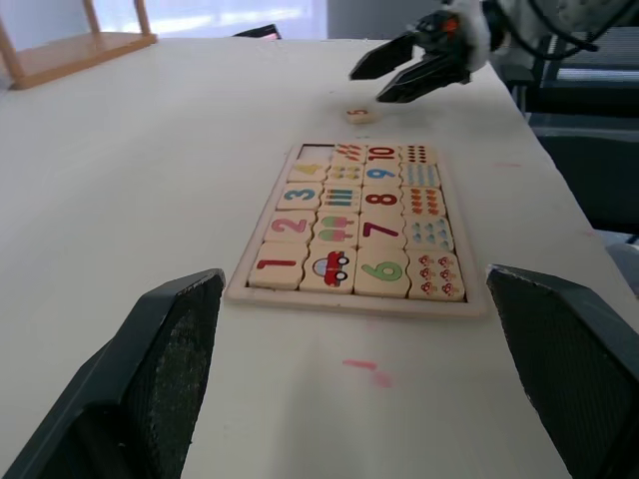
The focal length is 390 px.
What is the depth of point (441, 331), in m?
0.188
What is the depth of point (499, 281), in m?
0.098
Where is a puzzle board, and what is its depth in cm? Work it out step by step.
Pixel: (360, 234)
Edge pixels: (259, 219), (465, 234)
Size in the image = sqrt((465 - 259)^2 + (234 - 219)^2) = 207 px
True size ≈ 13.2 cm
Depth = focal length * true size / size in the image = 390 * 13.2 / 207 = 24.9 cm
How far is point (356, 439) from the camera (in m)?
0.148
